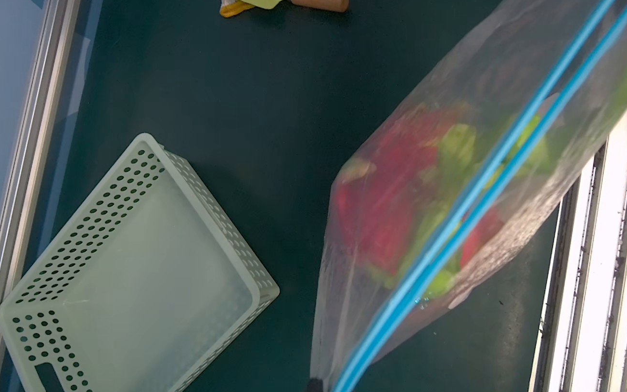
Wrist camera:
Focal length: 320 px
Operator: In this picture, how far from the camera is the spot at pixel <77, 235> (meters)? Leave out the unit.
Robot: 0.432
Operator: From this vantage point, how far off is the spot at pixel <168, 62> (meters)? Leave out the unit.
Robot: 0.506
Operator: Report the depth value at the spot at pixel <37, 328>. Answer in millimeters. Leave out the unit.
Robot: 452
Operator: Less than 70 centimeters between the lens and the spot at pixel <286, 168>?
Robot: yes
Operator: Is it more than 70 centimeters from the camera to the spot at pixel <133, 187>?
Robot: no
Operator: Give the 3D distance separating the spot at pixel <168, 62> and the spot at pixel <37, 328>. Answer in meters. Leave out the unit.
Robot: 0.395
